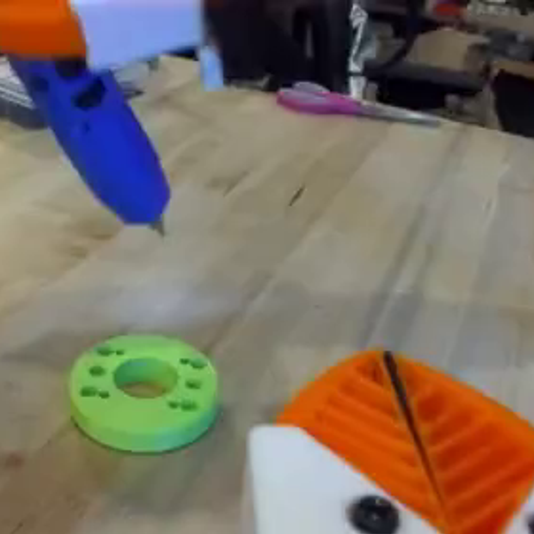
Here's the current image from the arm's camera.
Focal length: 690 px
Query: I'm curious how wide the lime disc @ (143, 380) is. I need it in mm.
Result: Around 84 millimeters across.
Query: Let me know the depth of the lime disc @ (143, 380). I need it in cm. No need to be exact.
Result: Roughly 43 centimeters from the viewpoint.
